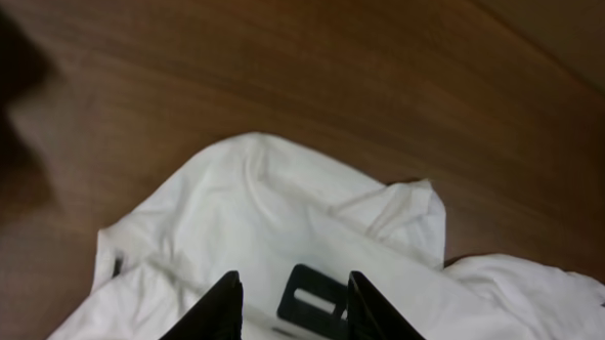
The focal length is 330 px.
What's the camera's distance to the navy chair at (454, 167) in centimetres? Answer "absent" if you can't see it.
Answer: absent
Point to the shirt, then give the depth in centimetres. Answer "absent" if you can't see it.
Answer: (246, 206), 26.9 centimeters
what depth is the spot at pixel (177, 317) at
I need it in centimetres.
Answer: 24.0 centimeters
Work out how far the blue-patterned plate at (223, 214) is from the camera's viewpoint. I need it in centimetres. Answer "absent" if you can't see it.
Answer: absent
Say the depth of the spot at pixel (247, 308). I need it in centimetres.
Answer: 26.3 centimeters
